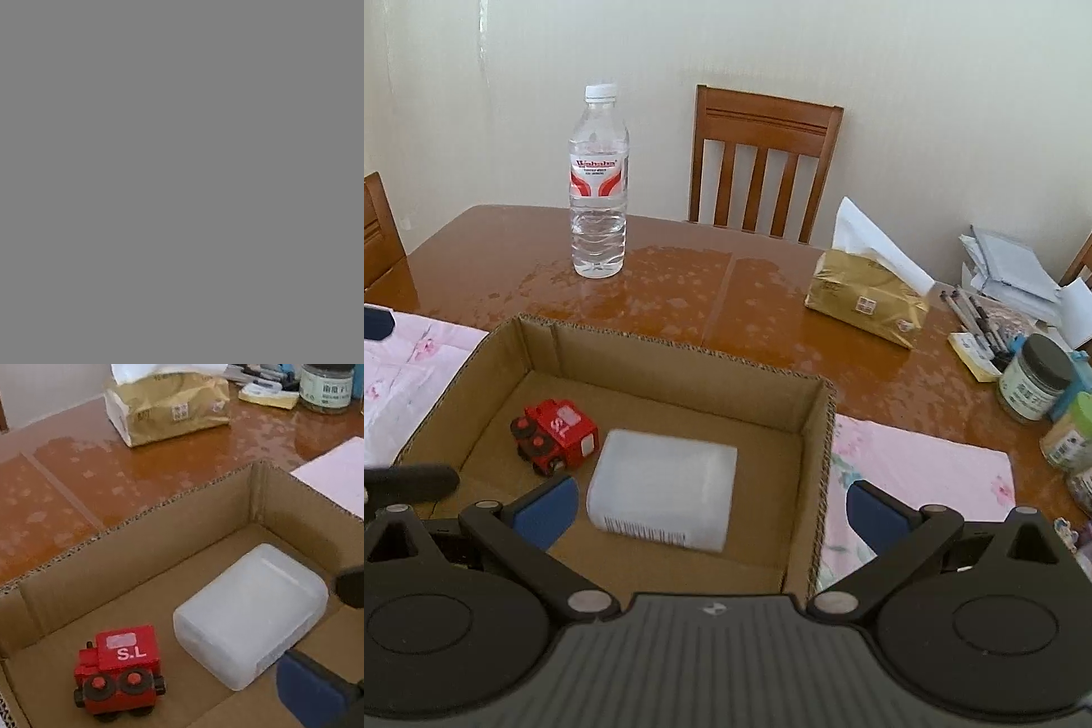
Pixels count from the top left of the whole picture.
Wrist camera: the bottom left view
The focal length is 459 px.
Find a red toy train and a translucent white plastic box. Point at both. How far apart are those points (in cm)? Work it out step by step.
Red toy train: at (121, 676), depth: about 25.7 cm
Translucent white plastic box: at (250, 613), depth: about 26.4 cm
Difference across the image: about 8.4 cm
Depth difference = 26.4 - 25.7 = 0.7 cm
Distance = sqrt(difference across the image^2 + depth difference^2) = sqrt(8.4^2 + 0.7^2) = 8.4 cm
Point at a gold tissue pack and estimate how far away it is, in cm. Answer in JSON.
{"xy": [171, 408], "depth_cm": 49.6}
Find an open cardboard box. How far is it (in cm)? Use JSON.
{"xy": [319, 508], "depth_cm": 31.1}
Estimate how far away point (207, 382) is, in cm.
49.8
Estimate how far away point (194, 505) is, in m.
0.335
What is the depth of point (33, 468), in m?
0.514
